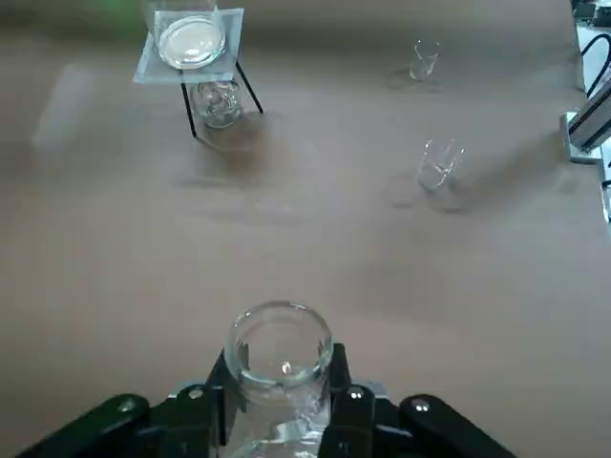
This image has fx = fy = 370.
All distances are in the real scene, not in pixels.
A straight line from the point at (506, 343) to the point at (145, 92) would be 65.2 cm long.
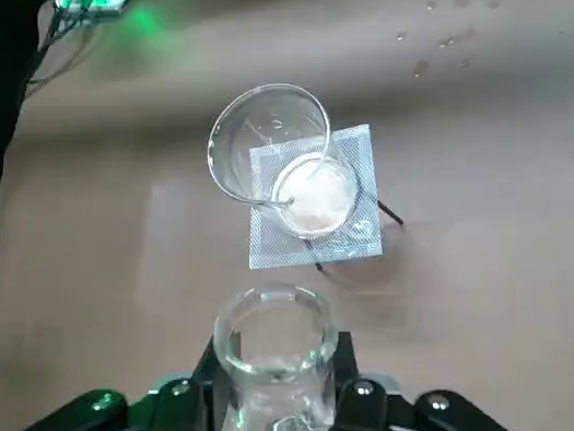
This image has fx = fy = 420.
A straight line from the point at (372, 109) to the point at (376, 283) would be 22.4 cm long.
